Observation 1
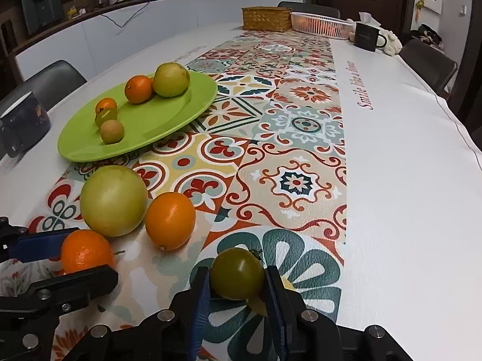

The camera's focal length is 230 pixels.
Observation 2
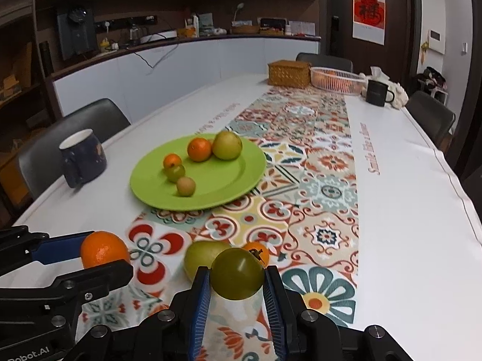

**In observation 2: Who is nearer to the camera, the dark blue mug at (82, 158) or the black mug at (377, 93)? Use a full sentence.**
Comparing the dark blue mug at (82, 158) with the black mug at (377, 93), the nearer to the camera is the dark blue mug.

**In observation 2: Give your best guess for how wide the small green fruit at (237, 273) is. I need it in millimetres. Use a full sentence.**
To fit around the small green fruit at (237, 273), the fingers should spread 27 mm.

